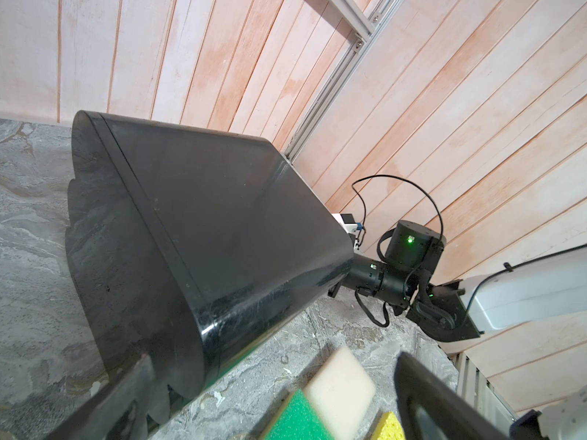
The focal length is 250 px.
In the eye-in-hand camera, the up/down gap between the gripper's aim and the yellow sponge seen at column 387, row 424 is 30.0 centimeters down.
In image space, the end effector points at the green sponge seen at column 294, row 422 after moving down.
To be level with the yellow sponge seen at column 387, row 424, the gripper must still advance 12.7 centimeters.
